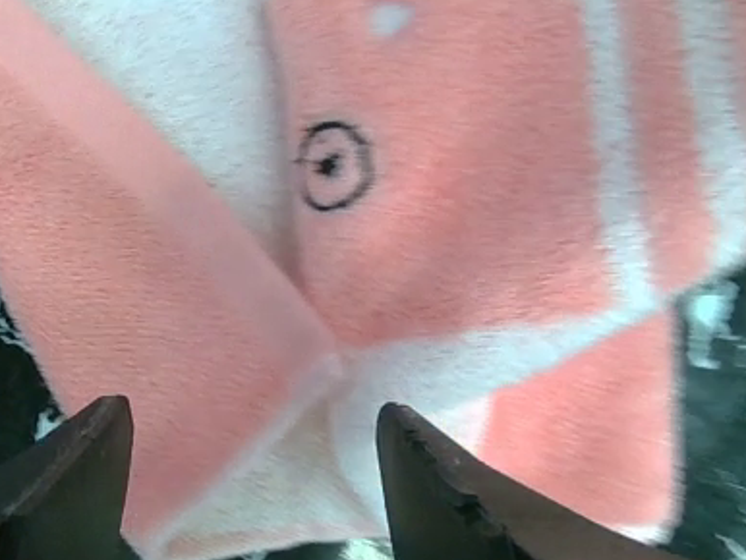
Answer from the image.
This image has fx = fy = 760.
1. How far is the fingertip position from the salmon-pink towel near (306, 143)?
~6.9 centimetres
